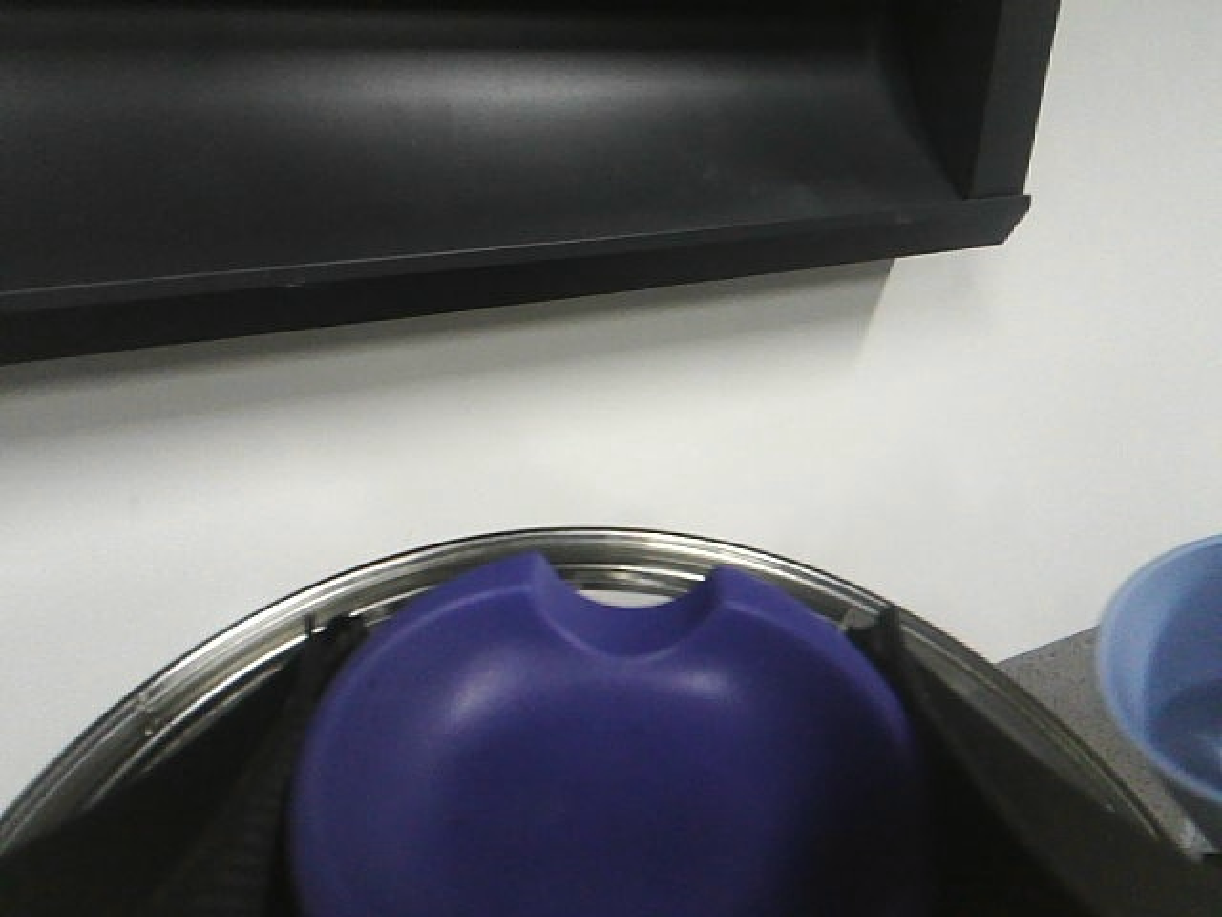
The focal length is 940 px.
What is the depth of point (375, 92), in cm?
30.7
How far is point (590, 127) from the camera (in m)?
0.338
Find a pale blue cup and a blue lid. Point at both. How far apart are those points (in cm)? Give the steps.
Pale blue cup: pixel (1159, 635), depth ≈ 28.1 cm
Blue lid: pixel (531, 749), depth ≈ 8.8 cm
Offset across the image ≈ 17.3 cm
Depth offset = 28.1 - 8.8 = 19.3 cm
Distance = √(offset across the image² + depth offset²) = √(17.3² + 19.3²) = 25.9 cm
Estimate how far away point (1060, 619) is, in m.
0.638
